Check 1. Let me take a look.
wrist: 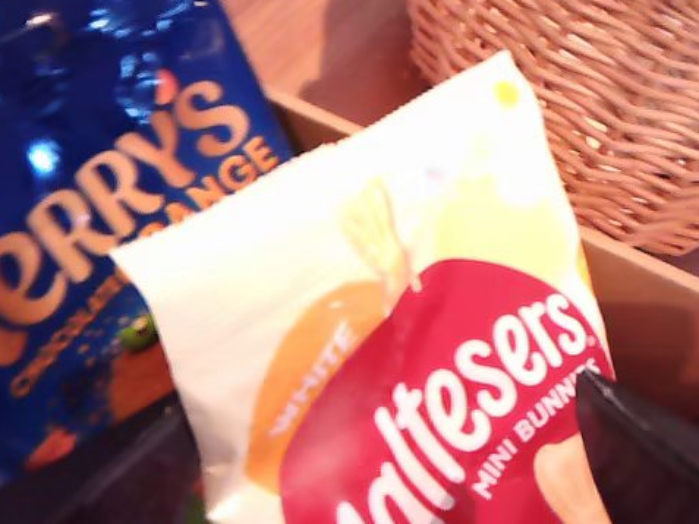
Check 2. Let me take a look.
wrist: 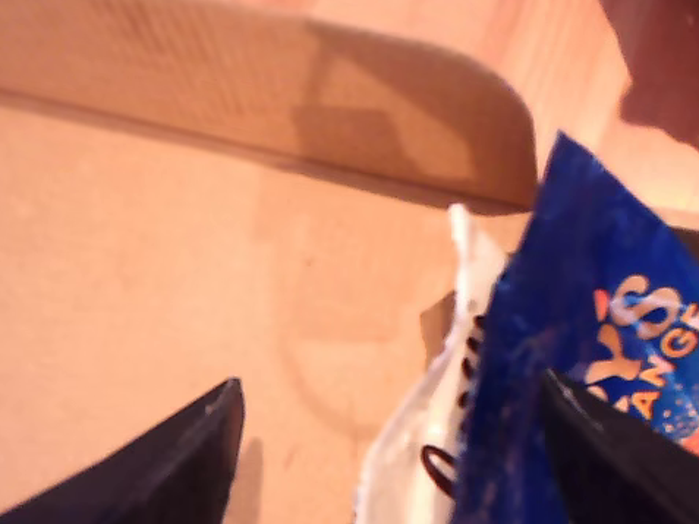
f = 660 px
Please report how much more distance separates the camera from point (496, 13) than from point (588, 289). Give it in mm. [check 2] The gap is 132 millimeters.
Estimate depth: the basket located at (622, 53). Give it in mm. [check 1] About 198 millimeters from the camera.
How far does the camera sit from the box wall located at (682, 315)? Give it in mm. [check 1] Somewhere near 193 millimeters.
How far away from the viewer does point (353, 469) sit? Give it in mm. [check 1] I'd say 119 millimeters.
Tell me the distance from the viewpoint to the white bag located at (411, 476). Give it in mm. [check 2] It's 130 millimeters away.
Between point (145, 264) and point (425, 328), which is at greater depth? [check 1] Looks like point (425, 328).
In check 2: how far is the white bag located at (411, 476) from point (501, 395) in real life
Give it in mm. Best guess: 25 millimeters.
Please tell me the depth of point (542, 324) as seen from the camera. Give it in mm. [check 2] 144 millimeters, roughly.
